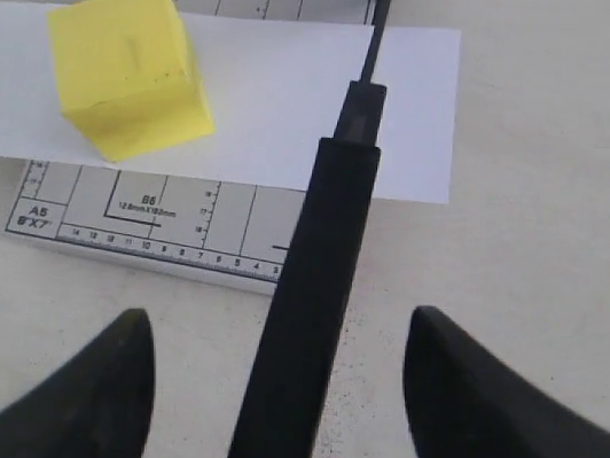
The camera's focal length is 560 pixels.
The grey cutter board @ x=91, y=203, relative to the gripper: left side or right side?
1: right
2: left
2

Forward gap along the approach axis between gripper tips and the grey cutter board @ x=91, y=203?
1: 0.183 m
2: 0.337 m
1

